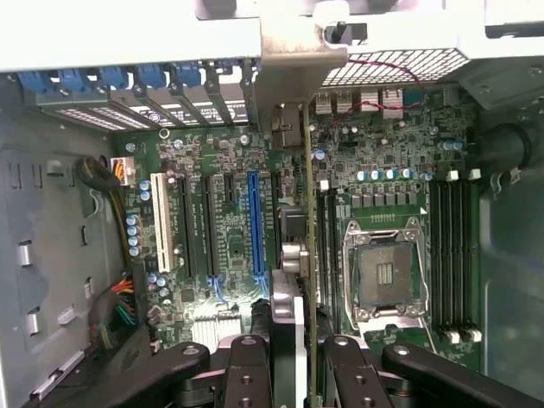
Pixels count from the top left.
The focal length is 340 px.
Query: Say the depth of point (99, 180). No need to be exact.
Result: 24 cm
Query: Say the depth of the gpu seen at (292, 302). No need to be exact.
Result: 12 cm
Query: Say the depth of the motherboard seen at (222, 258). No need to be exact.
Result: 31 cm
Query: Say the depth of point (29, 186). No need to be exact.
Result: 19 cm
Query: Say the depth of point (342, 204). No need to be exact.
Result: 31 cm
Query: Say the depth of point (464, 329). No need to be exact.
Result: 30 cm
